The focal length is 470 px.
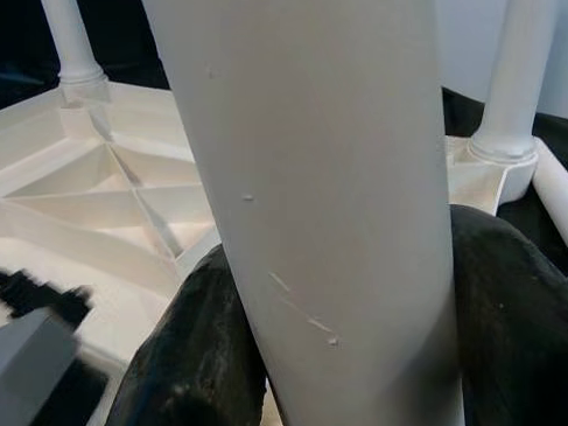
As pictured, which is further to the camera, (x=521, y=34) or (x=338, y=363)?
(x=521, y=34)

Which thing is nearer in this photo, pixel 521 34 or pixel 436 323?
pixel 436 323

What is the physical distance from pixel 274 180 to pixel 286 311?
0.018 m

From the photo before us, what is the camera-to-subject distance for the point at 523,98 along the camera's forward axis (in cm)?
37.4

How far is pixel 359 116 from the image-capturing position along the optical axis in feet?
0.177

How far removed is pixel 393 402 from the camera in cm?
7.0

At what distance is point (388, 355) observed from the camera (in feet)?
0.215

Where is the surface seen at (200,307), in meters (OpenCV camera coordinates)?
(-0.012, 0.013, 0.067)

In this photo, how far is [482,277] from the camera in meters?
0.065

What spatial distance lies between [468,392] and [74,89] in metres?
0.614

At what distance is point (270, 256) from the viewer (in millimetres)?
61

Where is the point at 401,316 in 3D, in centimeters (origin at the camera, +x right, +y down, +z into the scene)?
(1.6, 1.4, 6.4)

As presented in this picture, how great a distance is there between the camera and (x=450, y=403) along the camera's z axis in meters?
0.075

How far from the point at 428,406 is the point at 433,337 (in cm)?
1.2

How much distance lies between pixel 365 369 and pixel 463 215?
2.9cm

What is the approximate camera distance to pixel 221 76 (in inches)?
2.14

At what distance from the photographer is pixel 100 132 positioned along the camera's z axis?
53.7 centimetres

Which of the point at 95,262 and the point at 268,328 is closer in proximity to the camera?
the point at 268,328

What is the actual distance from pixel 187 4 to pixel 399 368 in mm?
55

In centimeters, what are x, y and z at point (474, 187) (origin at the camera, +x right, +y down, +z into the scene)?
(16.3, -2.2, 39.8)
